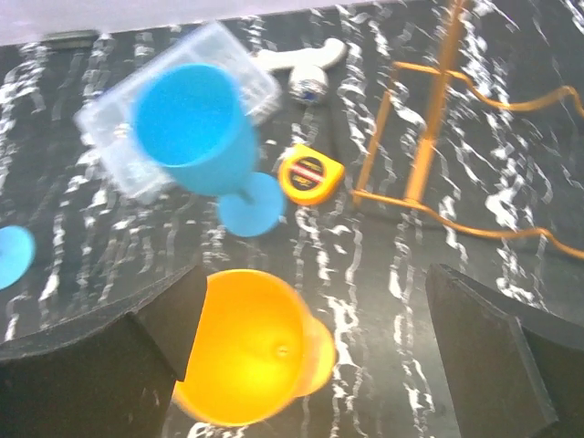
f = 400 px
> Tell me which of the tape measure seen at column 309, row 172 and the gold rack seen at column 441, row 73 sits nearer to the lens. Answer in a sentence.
The gold rack sits closer.
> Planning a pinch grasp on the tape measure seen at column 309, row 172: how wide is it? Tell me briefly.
About 0.062 metres.
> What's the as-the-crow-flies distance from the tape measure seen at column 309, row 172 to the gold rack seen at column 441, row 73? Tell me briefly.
About 0.163 metres.
